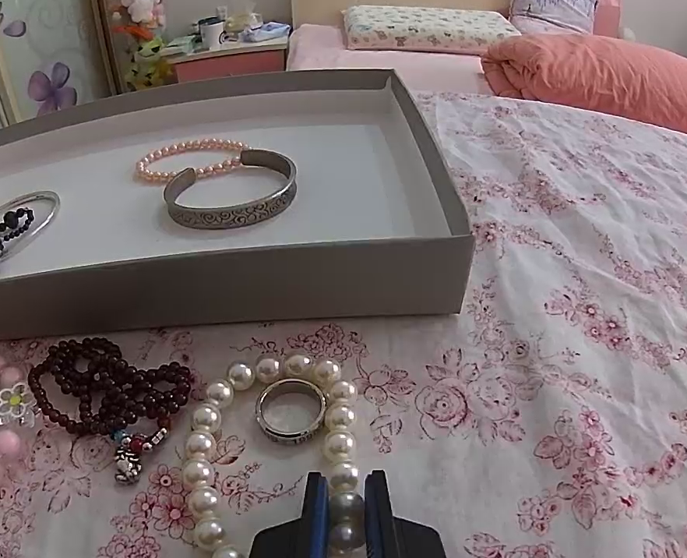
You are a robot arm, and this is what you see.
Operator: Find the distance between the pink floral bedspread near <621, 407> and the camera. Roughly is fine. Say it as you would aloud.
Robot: One hundred forty-one millimetres
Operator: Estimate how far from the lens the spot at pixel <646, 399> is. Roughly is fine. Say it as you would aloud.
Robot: One hundred forty-three millimetres
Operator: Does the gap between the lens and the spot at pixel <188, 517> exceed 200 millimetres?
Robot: No
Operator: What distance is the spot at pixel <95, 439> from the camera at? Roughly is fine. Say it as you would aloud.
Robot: One hundred thirty-five millimetres
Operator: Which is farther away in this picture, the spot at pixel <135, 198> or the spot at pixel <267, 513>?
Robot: The spot at pixel <135, 198>
